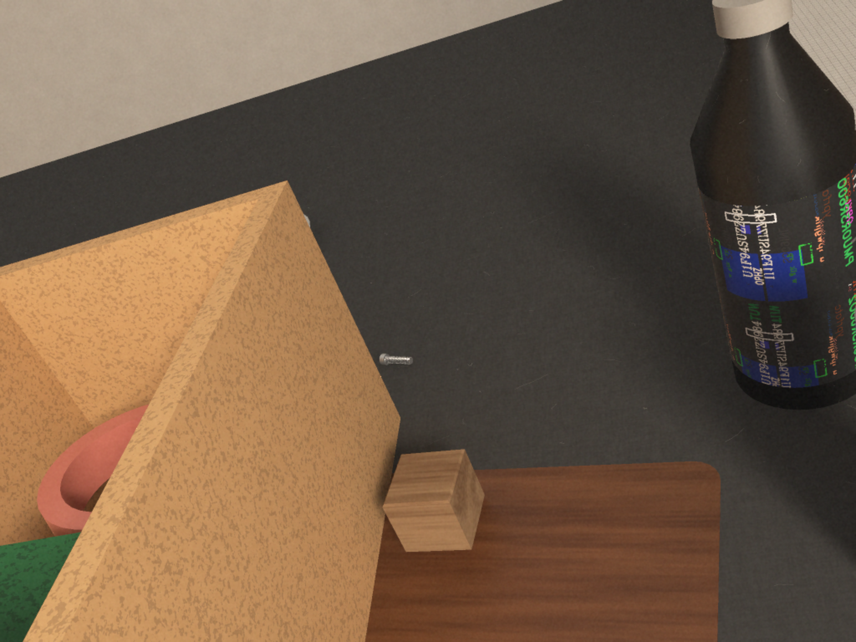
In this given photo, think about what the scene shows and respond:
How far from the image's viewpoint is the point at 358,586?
16.29 inches

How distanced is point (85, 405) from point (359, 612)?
236mm

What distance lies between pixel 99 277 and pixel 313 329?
13.5 centimetres

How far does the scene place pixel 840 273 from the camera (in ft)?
1.27

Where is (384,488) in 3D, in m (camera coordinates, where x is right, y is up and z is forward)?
(-0.024, -0.094, 0.479)

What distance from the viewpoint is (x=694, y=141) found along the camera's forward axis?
0.39 metres

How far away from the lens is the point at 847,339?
0.41 m

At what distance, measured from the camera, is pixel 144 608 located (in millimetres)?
258

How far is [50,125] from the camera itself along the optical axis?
3477 millimetres

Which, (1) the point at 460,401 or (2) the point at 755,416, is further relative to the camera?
(1) the point at 460,401

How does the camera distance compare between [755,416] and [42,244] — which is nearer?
[755,416]

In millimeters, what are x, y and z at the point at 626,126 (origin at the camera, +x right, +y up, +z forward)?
(178, 175, 772)

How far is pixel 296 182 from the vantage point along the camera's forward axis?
3.100ft

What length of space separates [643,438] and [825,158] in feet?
0.55

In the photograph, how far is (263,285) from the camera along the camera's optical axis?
392 mm

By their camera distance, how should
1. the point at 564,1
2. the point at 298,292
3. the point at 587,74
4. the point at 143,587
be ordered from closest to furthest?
1. the point at 143,587
2. the point at 298,292
3. the point at 587,74
4. the point at 564,1

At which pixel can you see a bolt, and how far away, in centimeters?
(394, 359), 58.3 centimeters

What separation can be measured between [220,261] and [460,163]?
0.41m

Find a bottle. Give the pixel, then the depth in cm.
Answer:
(780, 210), 36.9 cm
